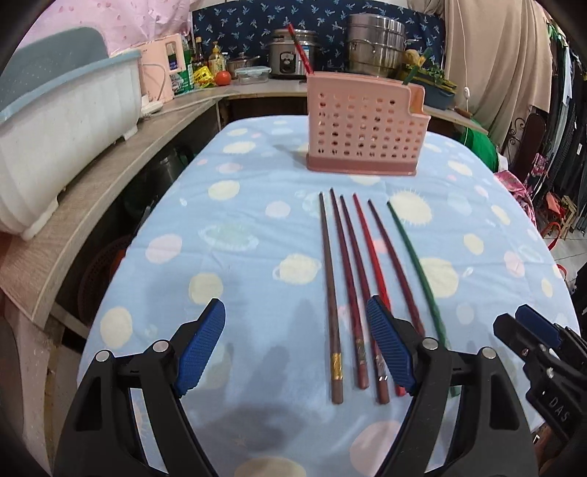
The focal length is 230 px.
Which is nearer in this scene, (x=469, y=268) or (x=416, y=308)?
(x=416, y=308)

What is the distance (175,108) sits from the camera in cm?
46.1

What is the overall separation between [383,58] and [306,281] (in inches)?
38.90

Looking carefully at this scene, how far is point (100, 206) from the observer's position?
0.196m

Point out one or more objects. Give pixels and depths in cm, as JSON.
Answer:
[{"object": "pink perforated utensil holder", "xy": [367, 125], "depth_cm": 27.3}, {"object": "green chopstick", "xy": [416, 68], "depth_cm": 21.0}, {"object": "pink kettle", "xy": [168, 70], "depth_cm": 51.2}, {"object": "red chopstick", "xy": [299, 50], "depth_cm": 24.3}]

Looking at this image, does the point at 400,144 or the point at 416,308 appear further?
the point at 400,144

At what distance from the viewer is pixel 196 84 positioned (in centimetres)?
78.2

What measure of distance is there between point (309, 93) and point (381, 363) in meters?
0.310

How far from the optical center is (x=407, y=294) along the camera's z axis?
0.188 meters

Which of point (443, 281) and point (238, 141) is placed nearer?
point (443, 281)

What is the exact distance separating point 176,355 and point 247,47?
143.6 cm

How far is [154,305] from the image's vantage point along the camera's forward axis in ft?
0.602

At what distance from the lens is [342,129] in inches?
11.12

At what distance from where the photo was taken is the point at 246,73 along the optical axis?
738 millimetres

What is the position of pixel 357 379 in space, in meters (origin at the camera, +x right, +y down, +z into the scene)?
(0.048, 0.107, 0.143)

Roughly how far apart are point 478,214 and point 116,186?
52.5cm

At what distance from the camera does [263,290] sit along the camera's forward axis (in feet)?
0.653

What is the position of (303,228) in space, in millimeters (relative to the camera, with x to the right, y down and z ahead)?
(11, -10, 250)
